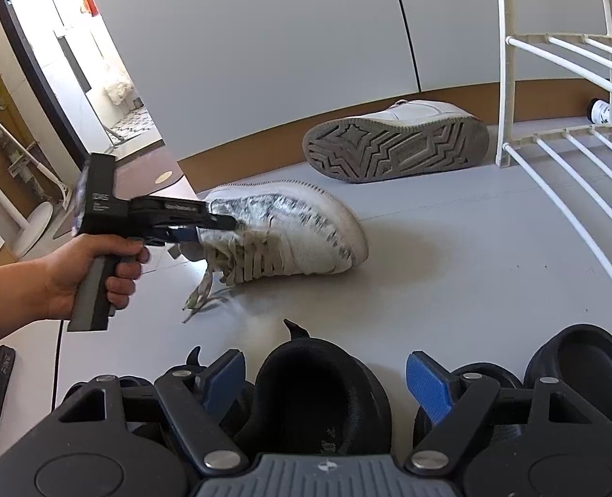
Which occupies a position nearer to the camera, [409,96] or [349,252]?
[349,252]

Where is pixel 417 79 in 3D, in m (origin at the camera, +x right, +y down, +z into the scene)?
(0.194, -0.309, 0.560)

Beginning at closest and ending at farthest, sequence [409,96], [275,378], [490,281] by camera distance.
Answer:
[275,378] → [490,281] → [409,96]

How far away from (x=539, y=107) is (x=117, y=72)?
2.996m

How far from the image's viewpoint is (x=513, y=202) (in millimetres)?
427

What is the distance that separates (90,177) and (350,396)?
0.319m

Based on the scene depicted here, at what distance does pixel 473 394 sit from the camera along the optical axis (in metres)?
0.076

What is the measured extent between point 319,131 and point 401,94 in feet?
0.589

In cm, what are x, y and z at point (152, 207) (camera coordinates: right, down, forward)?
(-15.6, -4.3, 33.3)

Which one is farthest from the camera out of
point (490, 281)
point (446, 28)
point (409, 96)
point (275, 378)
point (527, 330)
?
point (409, 96)

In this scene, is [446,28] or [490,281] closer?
[490,281]

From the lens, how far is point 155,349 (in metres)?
0.446

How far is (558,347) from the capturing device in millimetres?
219

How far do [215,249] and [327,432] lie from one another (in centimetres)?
27.2

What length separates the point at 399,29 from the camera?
50.0cm

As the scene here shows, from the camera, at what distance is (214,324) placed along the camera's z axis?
44.2 cm

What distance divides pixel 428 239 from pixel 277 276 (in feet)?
0.671

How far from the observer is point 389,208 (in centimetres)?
50.3

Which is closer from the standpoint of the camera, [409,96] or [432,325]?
[432,325]

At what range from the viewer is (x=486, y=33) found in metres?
0.480

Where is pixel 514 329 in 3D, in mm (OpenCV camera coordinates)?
(209, 79, 301)

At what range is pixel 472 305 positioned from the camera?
0.341 meters

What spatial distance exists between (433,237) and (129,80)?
2.903 meters
